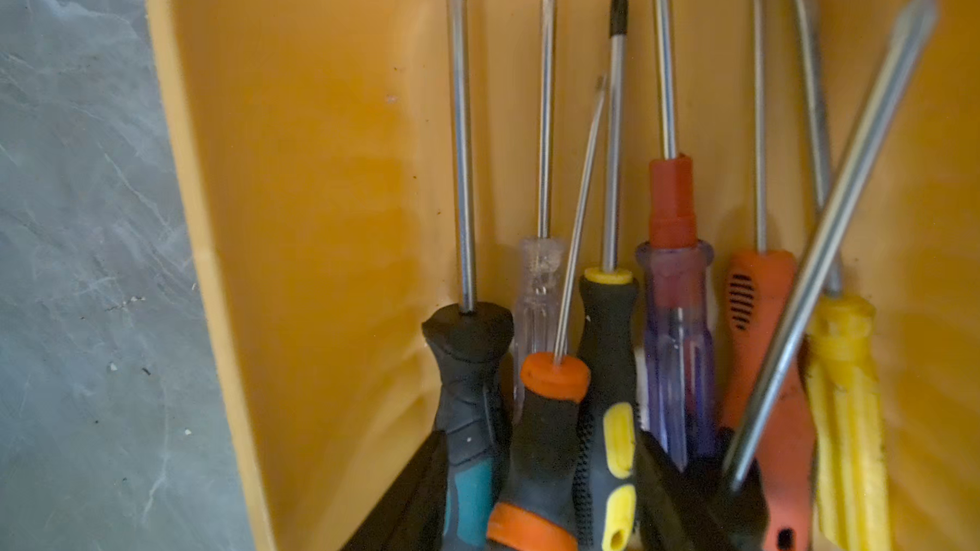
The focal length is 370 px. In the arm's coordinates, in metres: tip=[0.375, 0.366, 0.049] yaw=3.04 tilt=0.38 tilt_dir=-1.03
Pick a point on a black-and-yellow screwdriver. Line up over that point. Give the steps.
Black-and-yellow screwdriver: pixel (605, 478)
Spot straight below the gripper: (535, 427)
Error right in the image ≈ 0.020 m
Error up in the image ≈ -0.014 m
Image right, in the arm's axes = (cos(yaw), sin(yaw)) = (cos(3.04), sin(3.04)) = (-0.995, 0.101)
Image up, in the arm's axes = (-sin(yaw), cos(yaw)) = (-0.101, -0.995)
Move = error right × image right + error up × image up = 0.020 × (-0.995, 0.101) + (-0.014) × (-0.101, -0.995) = (-0.018, 0.016) m
New position = tip + move = (0.375, 0.366) + (-0.018, 0.016) = (0.357, 0.382) m
Distance to move = √((-0.018)² + 0.016²) = 0.024 m
Lined up already (within 0.02 m)? 0.024 ≥ 0.02, so no
